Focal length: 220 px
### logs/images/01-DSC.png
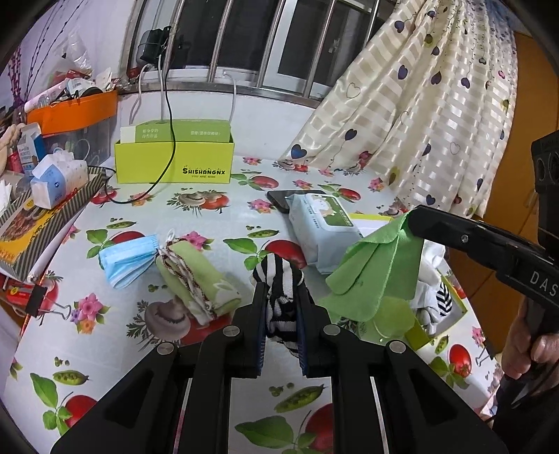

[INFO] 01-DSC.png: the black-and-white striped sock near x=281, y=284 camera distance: 115 millimetres.
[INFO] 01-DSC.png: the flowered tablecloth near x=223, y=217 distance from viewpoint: 365 millimetres.
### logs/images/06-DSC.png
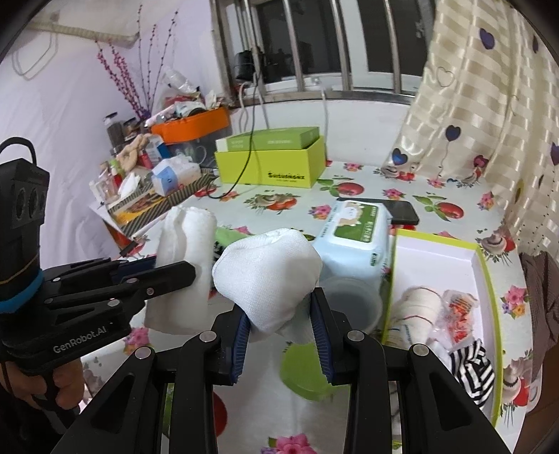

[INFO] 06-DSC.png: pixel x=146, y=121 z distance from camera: 646 millimetres.
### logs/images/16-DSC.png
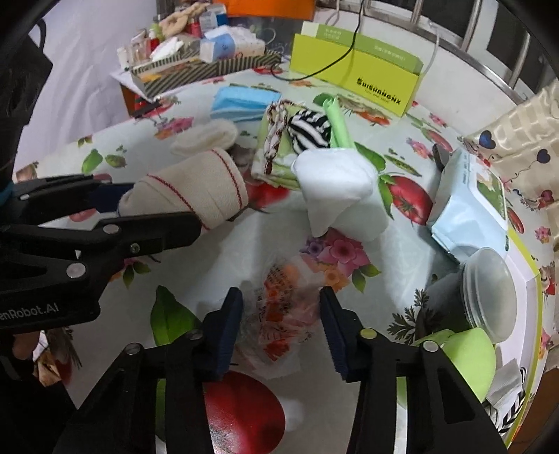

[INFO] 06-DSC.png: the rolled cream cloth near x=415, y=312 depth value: 171 millimetres.
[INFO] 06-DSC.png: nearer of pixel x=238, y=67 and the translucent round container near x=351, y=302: The translucent round container near x=351, y=302.
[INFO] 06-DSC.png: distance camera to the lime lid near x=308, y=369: 141 millimetres.
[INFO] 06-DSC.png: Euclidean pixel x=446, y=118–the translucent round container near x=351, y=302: 462 millimetres.
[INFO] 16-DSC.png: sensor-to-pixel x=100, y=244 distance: 58 millimetres.
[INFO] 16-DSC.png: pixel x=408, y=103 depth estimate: 292 millimetres.
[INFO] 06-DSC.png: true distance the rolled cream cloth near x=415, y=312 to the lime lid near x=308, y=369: 117 millimetres.
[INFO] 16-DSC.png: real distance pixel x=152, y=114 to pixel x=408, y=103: 442 millimetres.
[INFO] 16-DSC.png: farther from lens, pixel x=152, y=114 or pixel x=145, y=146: Pixel x=152, y=114.
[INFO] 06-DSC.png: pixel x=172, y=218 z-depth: 159 millimetres.
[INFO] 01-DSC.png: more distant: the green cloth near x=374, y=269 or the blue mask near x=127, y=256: The blue mask.
